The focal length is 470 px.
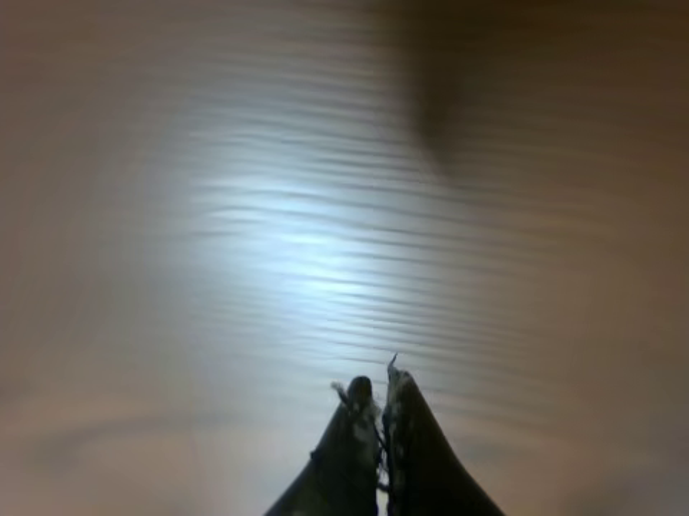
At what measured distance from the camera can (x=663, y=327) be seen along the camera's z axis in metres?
0.146

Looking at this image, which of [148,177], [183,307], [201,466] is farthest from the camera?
[201,466]

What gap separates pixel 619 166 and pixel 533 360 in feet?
0.235

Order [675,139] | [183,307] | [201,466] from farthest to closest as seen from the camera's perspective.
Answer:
1. [201,466]
2. [183,307]
3. [675,139]

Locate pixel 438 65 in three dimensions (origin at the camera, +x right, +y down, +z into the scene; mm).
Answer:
(23, -48, 113)

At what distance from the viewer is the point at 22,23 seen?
119mm

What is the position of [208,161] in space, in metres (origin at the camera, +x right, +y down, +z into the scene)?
(-0.038, -0.027, 0.133)

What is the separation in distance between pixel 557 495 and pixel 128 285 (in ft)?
0.632

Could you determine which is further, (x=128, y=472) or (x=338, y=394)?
(x=128, y=472)

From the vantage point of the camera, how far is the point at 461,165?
0.412 feet

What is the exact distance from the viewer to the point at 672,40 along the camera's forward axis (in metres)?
0.104

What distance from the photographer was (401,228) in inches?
5.41

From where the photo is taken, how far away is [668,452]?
0.579ft

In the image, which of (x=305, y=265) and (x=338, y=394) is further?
(x=338, y=394)

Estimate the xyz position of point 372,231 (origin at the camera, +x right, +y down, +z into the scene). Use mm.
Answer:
(9, -8, 139)

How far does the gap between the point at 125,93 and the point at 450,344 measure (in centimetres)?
12.4

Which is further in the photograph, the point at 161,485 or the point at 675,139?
the point at 161,485

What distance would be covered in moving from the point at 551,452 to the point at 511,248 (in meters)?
0.098

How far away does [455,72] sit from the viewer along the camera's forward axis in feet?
0.372

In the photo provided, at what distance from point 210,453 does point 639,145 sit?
0.642 ft

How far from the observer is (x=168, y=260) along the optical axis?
15.2cm

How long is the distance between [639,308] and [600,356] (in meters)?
0.022

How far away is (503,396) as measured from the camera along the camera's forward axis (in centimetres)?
16.9
